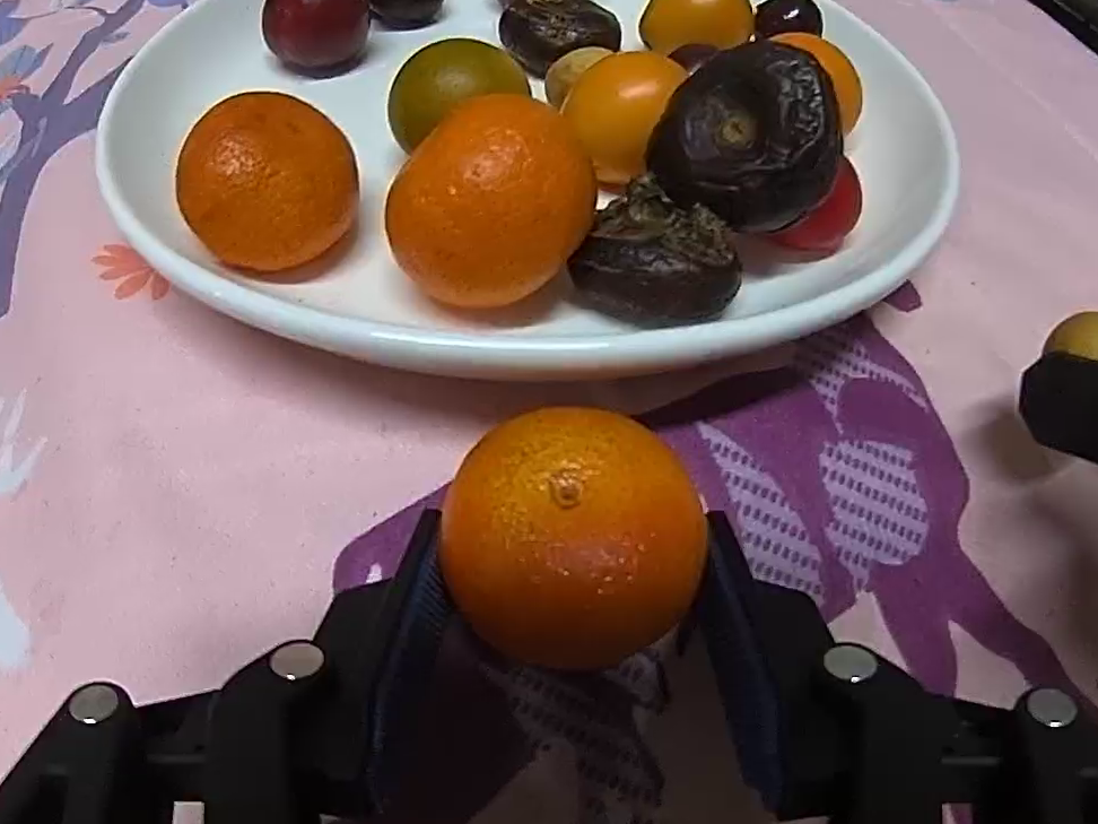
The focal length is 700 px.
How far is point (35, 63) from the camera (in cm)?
23.9
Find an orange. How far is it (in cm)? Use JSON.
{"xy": [571, 512], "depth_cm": 9.6}
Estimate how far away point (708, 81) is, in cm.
14.4
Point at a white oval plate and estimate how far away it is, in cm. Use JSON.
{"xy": [835, 287], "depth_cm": 13.3}
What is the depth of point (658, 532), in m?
0.098
